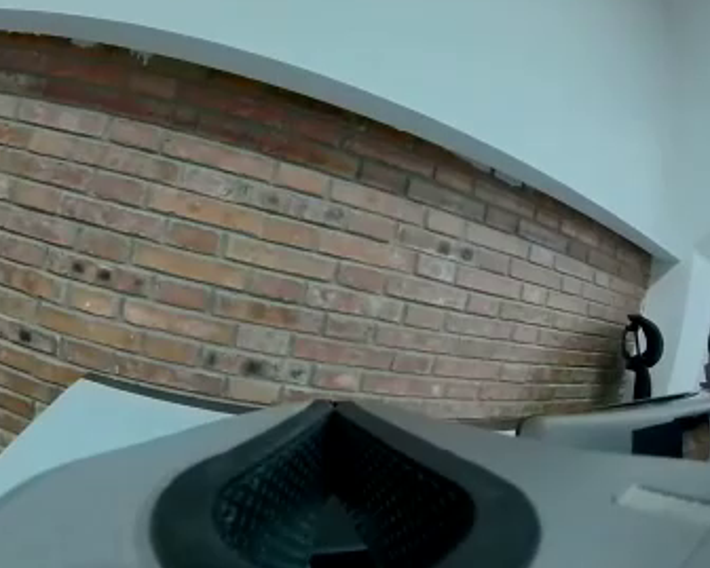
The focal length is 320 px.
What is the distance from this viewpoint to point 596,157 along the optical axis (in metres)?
0.726

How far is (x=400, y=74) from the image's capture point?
0.516 m

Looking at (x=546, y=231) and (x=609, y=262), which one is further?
(x=609, y=262)

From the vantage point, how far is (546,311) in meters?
0.890

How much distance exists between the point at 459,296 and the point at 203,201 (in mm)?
618

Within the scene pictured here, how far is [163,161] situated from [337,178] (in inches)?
13.88

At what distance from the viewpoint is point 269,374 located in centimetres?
64.4

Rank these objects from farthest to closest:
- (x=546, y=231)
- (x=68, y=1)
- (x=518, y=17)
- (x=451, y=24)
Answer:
(x=546, y=231)
(x=518, y=17)
(x=451, y=24)
(x=68, y=1)

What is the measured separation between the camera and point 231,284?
1.958ft

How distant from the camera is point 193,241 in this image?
1.846ft

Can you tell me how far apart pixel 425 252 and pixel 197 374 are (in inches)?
22.08

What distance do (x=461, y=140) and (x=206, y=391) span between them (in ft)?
2.428

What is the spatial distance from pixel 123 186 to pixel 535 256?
3.359ft

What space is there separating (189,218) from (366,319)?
1.391 ft

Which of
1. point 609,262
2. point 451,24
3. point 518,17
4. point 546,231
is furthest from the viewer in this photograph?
point 609,262

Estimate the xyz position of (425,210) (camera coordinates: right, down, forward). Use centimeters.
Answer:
(16.5, -16.8, 71.5)

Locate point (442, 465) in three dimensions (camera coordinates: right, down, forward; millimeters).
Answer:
(21, 44, 72)

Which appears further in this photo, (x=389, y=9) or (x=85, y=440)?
(x=389, y=9)

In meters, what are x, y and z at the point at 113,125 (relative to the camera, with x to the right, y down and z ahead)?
(-0.473, -0.304, 0.476)

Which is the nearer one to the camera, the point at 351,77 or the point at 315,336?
the point at 351,77

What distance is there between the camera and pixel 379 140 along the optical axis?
0.657 metres

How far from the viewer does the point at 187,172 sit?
0.540 metres

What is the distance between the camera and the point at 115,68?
454 millimetres
